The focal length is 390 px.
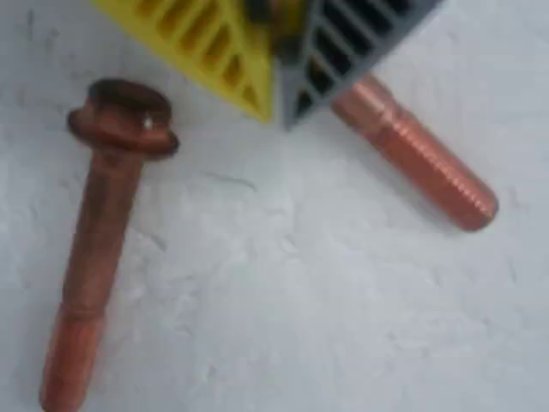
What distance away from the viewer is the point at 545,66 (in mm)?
118

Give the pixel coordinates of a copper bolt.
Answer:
(420, 164)

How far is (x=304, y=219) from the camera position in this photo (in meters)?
0.127
